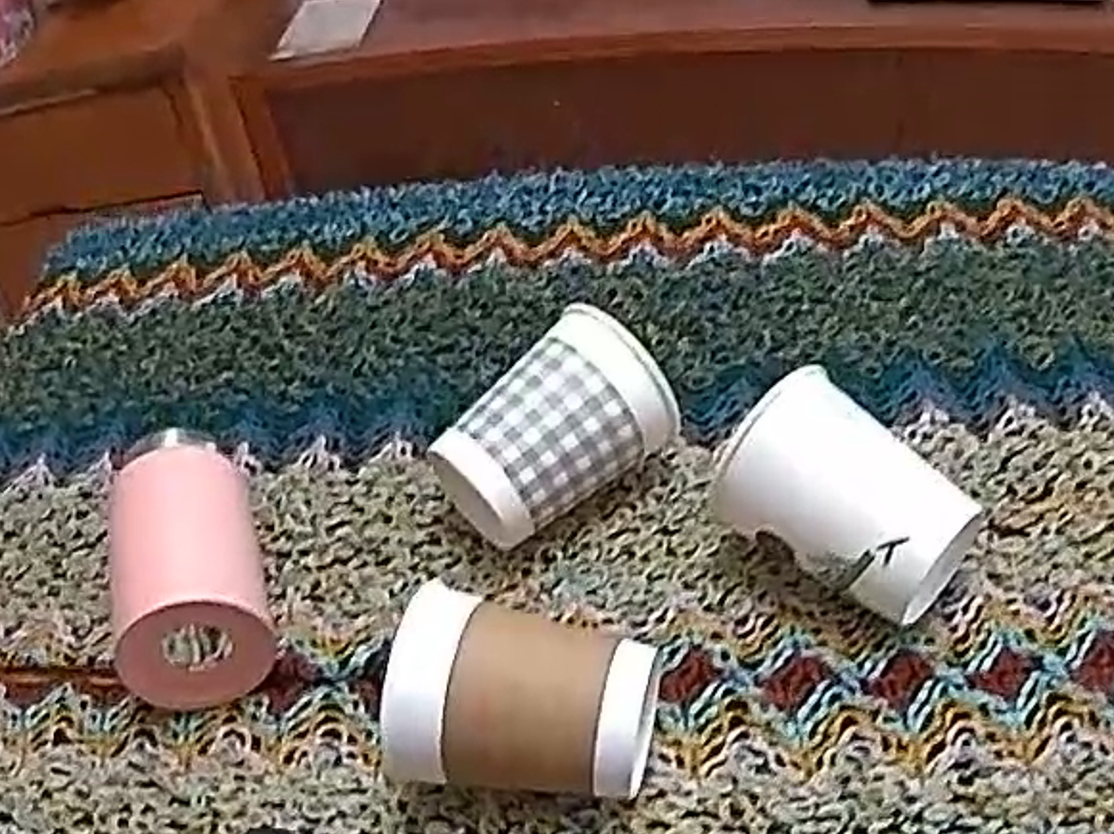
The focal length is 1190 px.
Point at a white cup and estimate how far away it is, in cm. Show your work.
Location: (844, 497)
Endpoints: (741, 423), (954, 574)
Apparent size = sqrt((954 - 741)**2 + (574 - 423)**2) = 261 px
Real size ~ 9.4 cm
Depth = focal length * real size / apparent size = 1190 * 9.4 / 261 = 42.9 cm
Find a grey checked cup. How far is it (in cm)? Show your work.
Location: (557, 424)
Endpoints: (471, 522), (644, 351)
Apparent size = sqrt((644 - 471)**2 + (522 - 351)**2) = 243 px
Real size ~ 9.6 cm
Depth = focal length * real size / apparent size = 1190 * 9.6 / 243 = 47.0 cm
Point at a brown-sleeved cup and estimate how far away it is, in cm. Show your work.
Location: (518, 693)
Endpoints: (383, 681), (654, 705)
Apparent size = sqrt((654 - 383)**2 + (705 - 681)**2) = 272 px
Real size ~ 8.8 cm
Depth = focal length * real size / apparent size = 1190 * 8.8 / 272 = 38.5 cm
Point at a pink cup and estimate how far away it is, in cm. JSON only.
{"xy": [192, 583], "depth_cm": 40.6}
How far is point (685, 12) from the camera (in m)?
1.410
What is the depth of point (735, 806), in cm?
40.9
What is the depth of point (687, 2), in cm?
142.5
